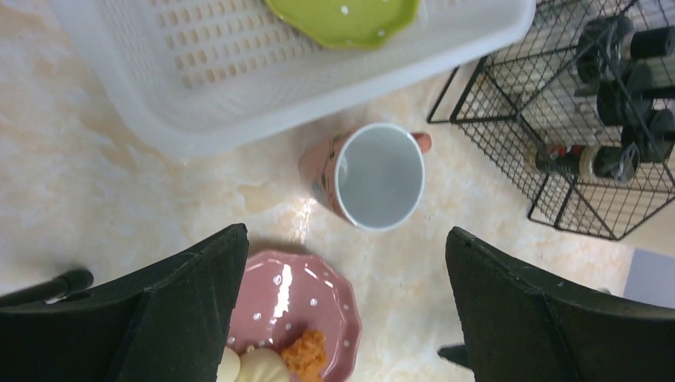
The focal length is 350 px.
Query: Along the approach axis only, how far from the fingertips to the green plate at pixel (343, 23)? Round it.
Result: approx. 24 centimetres
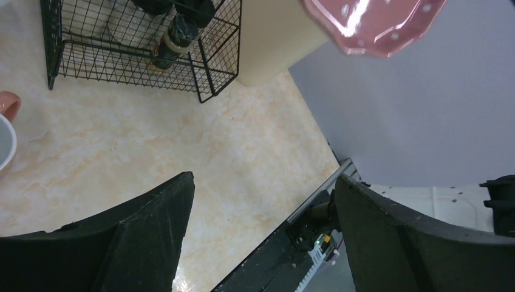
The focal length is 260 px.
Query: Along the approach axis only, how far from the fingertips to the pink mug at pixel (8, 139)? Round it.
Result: approx. 8 centimetres
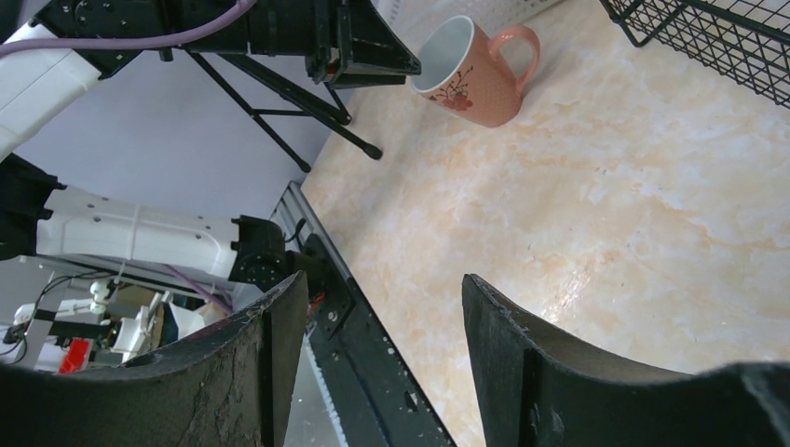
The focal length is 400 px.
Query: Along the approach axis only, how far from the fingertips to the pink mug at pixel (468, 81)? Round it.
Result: approx. 26 centimetres
